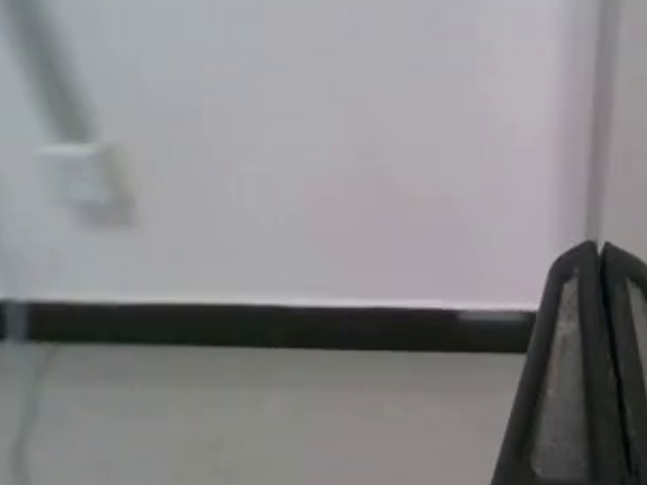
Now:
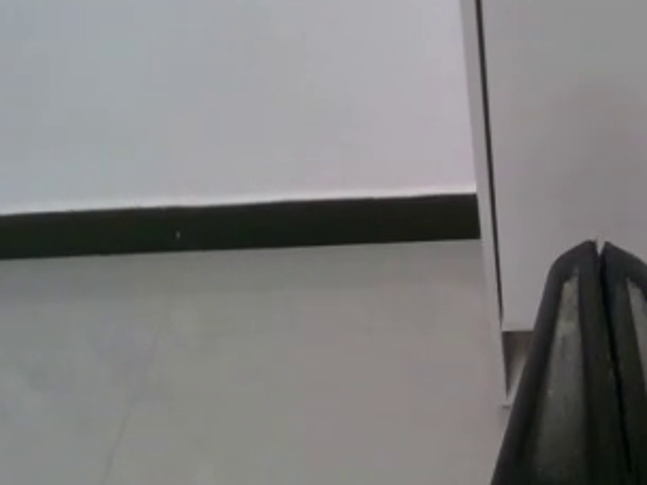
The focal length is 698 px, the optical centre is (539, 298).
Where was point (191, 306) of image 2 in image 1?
[285, 396]
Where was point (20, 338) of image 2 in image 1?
[129, 413]
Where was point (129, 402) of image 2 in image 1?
[222, 478]
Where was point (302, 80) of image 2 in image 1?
[416, 202]
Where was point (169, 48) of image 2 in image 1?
[311, 169]
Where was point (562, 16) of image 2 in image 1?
out of view
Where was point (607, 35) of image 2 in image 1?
out of view
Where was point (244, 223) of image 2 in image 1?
[342, 324]
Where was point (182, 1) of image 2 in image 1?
[330, 132]
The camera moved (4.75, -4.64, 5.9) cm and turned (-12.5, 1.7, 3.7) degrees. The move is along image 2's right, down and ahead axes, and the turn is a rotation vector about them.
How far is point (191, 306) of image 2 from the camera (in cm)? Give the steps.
Same point in image 1: (285, 396)
Lens distortion: small
Without the rotation = (285, 396) rotated by (12.5, -1.7, -3.7) degrees = (266, 260)
Shift in x = 266 - 191 = 75 px
Pixels from centre = 266 - 539 = -273 px
Depth = (focal length * move right - pixels from centre * move ahead) / shift = (698 * 4.75 - (-273) * 5.9) / 75 = (3315.5 - (-1610.7)) / 75 = 4926.2 / 75 = 65.7 cm
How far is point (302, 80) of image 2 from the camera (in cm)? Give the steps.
Same point in image 1: (416, 202)
Lens distortion: small
Without the rotation = (416, 202) rotated by (12.5, -1.7, -3.7) degrees = (376, 48)
Shift in x = 376 - 302 = 74 px
Pixels from centre = 376 - 539 = -163 px
Depth = (focal length * move right - pixels from centre * move ahead) / shift = (698 * 4.75 - (-163) * 5.9) / 74 = (3315.5 - (-961.7)) / 74 = 4277.2 / 74 = 57.8 cm
